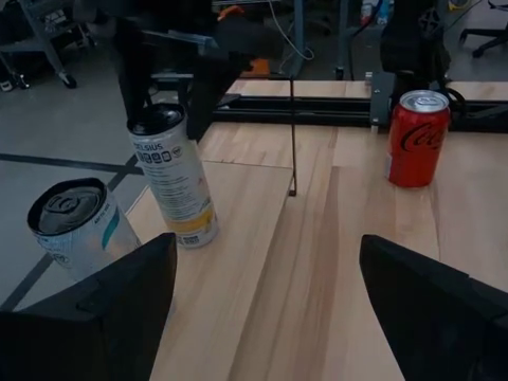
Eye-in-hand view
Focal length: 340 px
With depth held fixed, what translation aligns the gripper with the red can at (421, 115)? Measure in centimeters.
19.6 cm right and 0.5 cm up, then it's aligned.
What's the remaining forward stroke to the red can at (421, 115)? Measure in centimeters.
31.5 cm from the fingertips.
